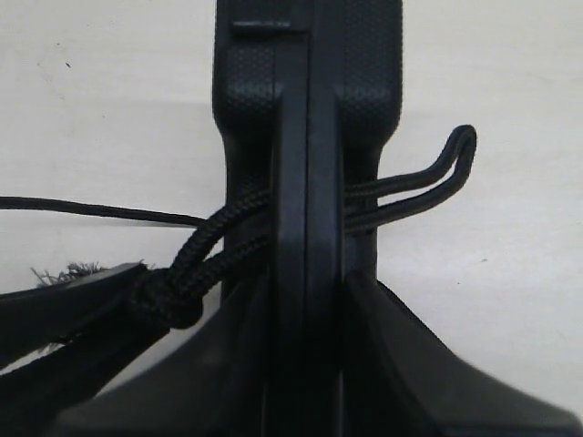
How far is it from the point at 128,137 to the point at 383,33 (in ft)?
0.901

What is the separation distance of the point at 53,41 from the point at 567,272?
0.447 meters

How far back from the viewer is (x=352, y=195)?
5.73 inches

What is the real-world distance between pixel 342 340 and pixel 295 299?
0.056 feet

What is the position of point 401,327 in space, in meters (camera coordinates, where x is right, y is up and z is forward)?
(0.021, -0.024, 0.087)

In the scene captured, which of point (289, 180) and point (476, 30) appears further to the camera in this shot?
point (476, 30)

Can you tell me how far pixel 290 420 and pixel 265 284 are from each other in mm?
35

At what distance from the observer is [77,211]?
346 millimetres

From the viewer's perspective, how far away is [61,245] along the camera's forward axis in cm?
34.0

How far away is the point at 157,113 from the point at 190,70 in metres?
0.045

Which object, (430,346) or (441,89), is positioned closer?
(430,346)

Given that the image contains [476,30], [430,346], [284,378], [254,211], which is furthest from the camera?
[476,30]

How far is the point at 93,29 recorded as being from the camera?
378 mm

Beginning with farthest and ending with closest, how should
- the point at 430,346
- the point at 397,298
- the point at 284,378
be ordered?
the point at 397,298
the point at 284,378
the point at 430,346

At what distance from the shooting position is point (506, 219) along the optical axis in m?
0.349

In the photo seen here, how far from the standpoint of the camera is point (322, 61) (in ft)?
0.417

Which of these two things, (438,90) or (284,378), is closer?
(284,378)

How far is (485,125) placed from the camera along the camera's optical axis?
36.5 centimetres

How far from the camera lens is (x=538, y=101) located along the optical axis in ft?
1.215

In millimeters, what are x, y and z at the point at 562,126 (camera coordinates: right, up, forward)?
(219, 60, 366)

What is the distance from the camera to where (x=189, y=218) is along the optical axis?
34.5 centimetres

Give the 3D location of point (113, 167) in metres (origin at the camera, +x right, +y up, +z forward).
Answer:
(-0.139, 0.026, 0.353)

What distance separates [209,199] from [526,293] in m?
0.249
